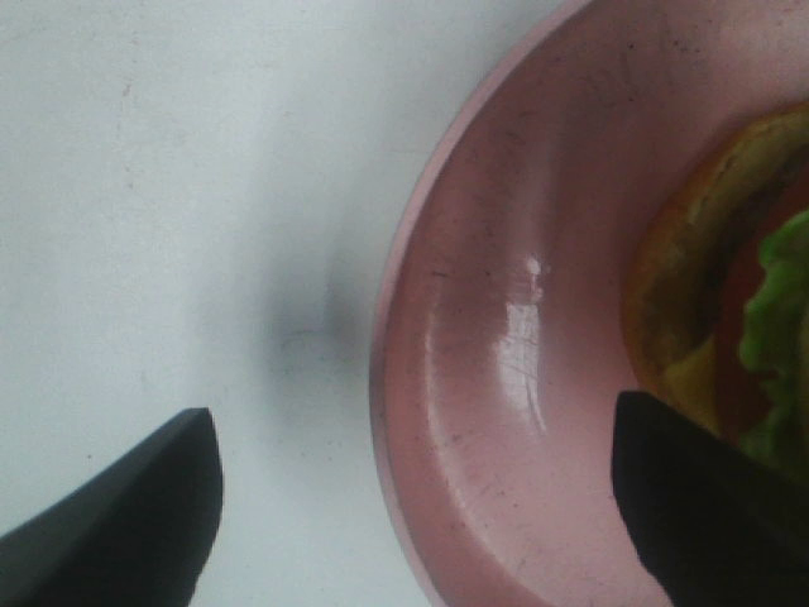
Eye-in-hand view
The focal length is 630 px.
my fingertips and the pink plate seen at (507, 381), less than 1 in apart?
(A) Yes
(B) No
B

